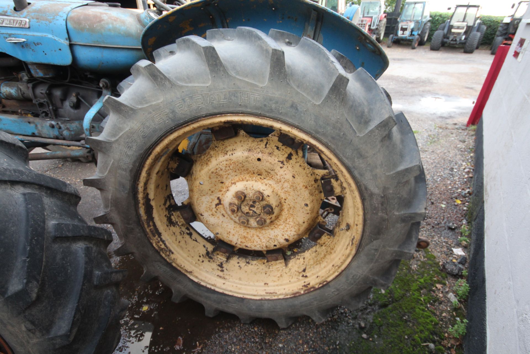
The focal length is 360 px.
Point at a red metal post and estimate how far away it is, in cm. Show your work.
Position in the image: (489, 85)
Edge pixels: (468, 125), (505, 45)
Apparent span = √((505 - 468)² + (125 - 45)²) = 88 px
Physical span ≈ 102.1 cm
Depth = focal length × physical span / apparent span = 360 × 102.1 / 88 = 417.7 cm
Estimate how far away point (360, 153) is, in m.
1.320
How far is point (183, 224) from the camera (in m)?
1.854
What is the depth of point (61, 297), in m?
1.239
